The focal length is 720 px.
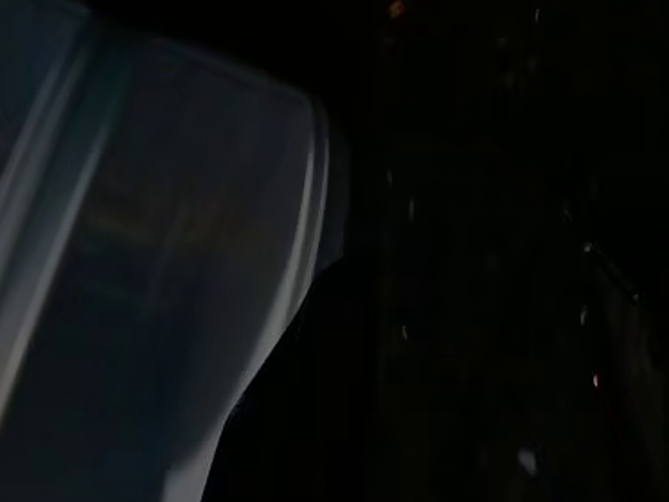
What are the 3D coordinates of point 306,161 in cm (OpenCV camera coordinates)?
(-1.1, -3.7, 29.3)

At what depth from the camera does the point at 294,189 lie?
29.1cm

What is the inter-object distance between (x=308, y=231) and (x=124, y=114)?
0.081 m

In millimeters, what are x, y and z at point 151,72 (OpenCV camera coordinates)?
(-72, -71, 288)

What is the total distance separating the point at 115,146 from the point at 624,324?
22.2 cm

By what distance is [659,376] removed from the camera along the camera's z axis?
80 mm

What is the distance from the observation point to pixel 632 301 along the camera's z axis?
8.6 centimetres

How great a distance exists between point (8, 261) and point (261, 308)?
9.1 cm

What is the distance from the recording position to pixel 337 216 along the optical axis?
0.948 ft

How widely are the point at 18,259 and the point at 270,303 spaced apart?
3.54 inches

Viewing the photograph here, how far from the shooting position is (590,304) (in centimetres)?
9.0

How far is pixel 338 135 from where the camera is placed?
301 mm

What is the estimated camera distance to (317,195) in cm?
28.8

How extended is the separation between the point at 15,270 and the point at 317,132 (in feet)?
0.399

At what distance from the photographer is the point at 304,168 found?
29.2 centimetres

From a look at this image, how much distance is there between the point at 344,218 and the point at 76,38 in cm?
12.4

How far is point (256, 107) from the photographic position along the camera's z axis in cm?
30.0

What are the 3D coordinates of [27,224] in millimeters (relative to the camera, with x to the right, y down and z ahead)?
(-100, -9, 249)
